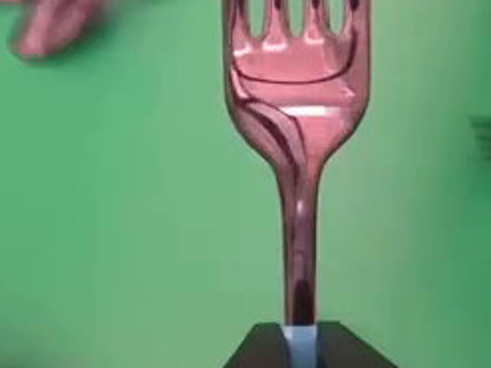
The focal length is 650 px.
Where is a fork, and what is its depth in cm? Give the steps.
Location: (295, 70)
Opposite edges: (227, 102), (366, 102)
Size in the image = 366 - 227 = 139 px
True size: about 2.2 cm
Depth = focal length * true size / size in the image = 650 * 2.2 / 139 = 10.3 cm
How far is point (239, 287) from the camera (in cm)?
26.0
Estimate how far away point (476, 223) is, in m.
0.26
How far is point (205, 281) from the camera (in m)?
0.26
